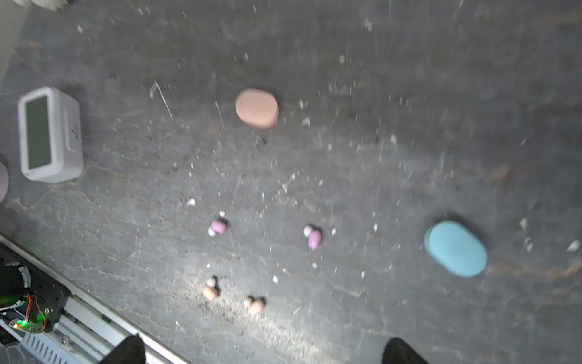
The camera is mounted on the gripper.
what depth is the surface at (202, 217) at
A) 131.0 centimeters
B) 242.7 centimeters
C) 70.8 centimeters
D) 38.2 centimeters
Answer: D
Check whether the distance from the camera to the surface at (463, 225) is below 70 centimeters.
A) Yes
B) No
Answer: A
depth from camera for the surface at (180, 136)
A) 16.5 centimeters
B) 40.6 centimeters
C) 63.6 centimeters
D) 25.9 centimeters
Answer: B
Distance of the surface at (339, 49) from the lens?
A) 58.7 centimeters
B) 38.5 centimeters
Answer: B
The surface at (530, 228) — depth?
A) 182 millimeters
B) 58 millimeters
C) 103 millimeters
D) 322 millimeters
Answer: D
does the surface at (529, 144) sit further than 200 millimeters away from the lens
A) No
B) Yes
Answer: B
